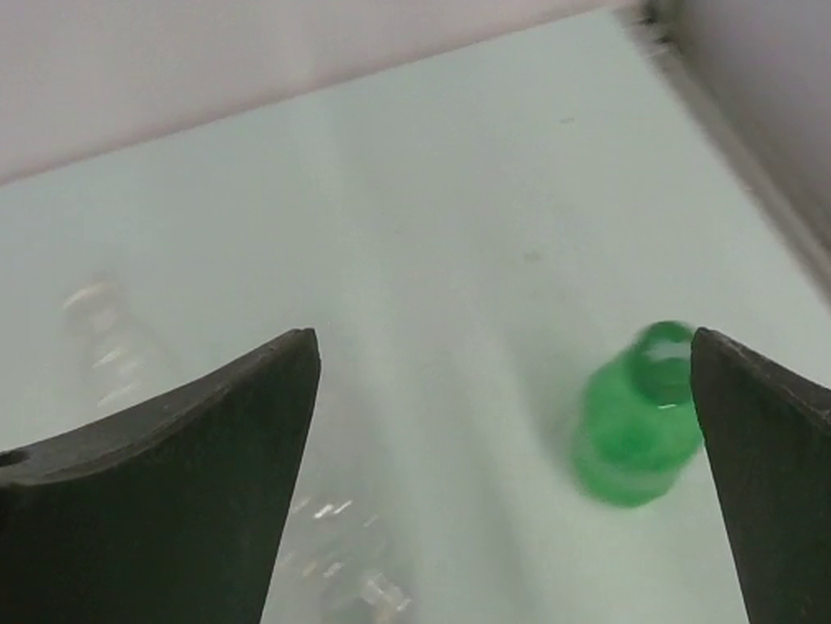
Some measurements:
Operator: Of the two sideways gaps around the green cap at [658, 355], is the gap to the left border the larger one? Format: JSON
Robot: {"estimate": "yes"}
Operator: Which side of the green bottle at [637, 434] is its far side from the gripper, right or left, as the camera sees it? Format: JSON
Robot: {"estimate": "right"}
